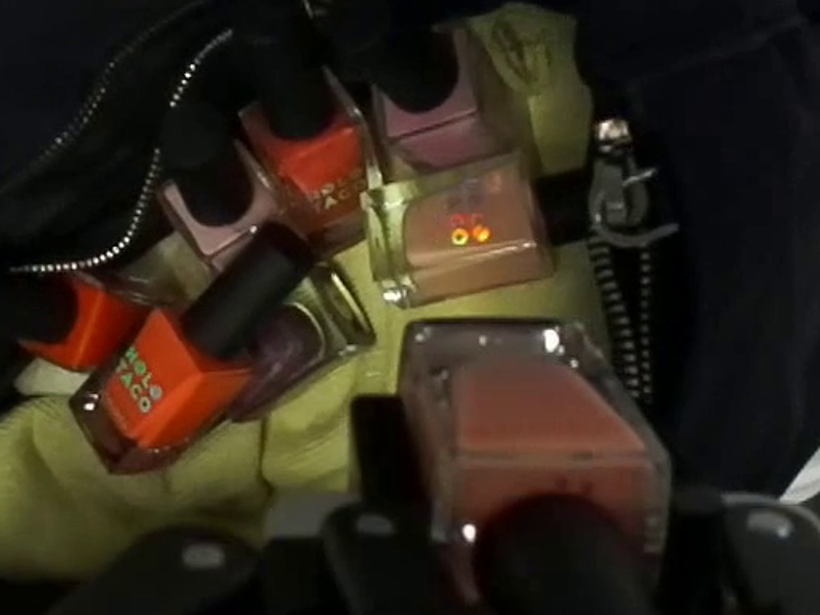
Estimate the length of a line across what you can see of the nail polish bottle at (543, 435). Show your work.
Physical size ≈ 2.8 cm
Edges: (418, 465), (641, 413)
Size in the image = sqrt((641 - 418)^2 + (465 - 413)^2) = 229 px
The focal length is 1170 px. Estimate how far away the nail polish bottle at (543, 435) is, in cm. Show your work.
Distance from the camera = focal length * physical size / size in the image = 1170 * 2.8 / 229 = 14.3 cm
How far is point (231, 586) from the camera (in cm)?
11.5
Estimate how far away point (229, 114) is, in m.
0.29
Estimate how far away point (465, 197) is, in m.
0.29
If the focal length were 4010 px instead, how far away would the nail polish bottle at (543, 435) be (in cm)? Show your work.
Distance from the camera = focal length * physical size / size in the image = 4010 * 2.8 / 229 = 49.0 cm
